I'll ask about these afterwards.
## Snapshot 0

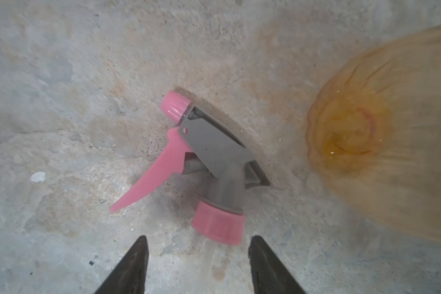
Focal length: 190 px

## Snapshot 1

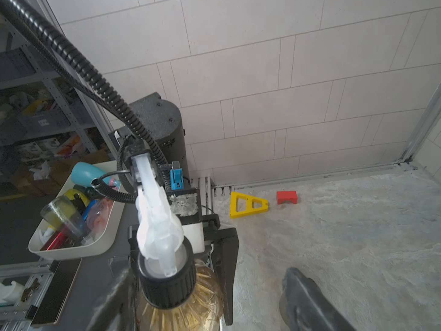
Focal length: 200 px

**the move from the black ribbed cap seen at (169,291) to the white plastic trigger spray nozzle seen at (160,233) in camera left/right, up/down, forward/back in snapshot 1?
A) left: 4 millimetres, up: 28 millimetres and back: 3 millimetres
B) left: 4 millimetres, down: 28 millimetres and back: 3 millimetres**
A

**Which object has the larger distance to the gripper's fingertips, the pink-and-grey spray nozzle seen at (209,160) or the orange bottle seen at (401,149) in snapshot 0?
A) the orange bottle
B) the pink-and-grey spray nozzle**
A

